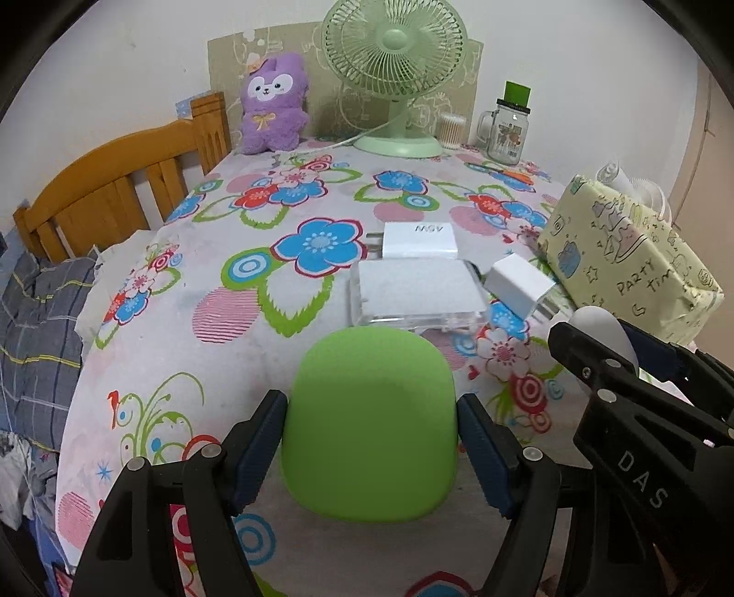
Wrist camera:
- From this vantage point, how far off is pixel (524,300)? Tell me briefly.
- Estimated at 18.5 cm.
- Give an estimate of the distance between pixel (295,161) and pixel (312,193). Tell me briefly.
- 14.1 cm
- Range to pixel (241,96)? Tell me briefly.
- 38.0 cm from the camera.
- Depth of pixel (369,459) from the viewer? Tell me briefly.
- It's 9.7 cm away.
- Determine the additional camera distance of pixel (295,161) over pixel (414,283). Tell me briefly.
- by 22.4 cm
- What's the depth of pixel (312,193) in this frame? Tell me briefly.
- Roughly 31.3 cm.
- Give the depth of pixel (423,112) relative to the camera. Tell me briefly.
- Roughly 50.0 cm.
